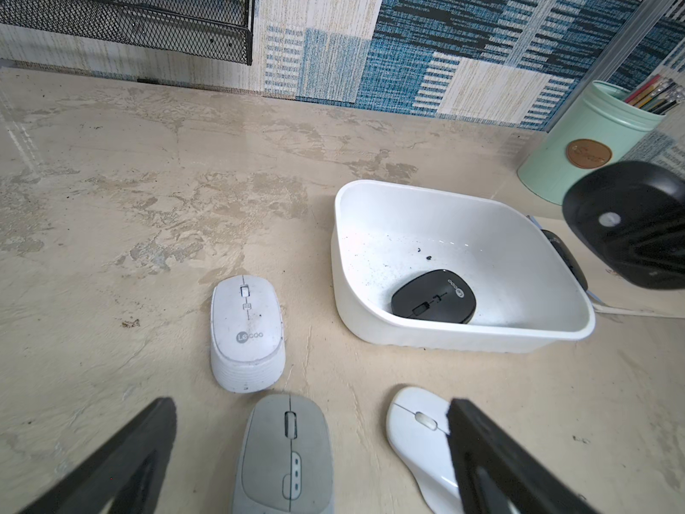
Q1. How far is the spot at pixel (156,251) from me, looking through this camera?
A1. 264 mm

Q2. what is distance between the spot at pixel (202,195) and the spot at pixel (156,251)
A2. 86 mm

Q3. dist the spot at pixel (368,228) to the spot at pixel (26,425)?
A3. 326 mm

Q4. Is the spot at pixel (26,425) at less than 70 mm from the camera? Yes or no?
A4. no

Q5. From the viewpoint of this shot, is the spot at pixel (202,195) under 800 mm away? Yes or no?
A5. yes

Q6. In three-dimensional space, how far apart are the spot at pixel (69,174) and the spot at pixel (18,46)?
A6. 307 mm

